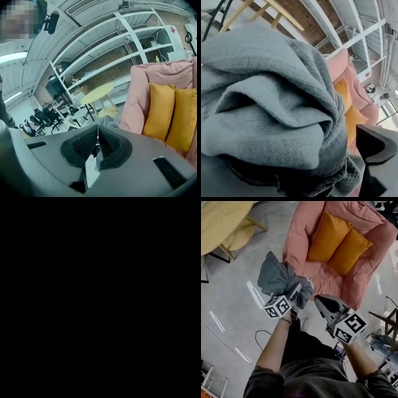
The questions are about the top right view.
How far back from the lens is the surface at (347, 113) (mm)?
436 millimeters.
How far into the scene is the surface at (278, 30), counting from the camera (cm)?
114.5 centimeters.
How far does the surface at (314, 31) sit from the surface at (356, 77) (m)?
1.451 meters.
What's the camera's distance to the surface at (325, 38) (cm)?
132.4 centimeters.
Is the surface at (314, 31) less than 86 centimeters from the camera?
No.
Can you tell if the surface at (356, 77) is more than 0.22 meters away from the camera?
Yes.
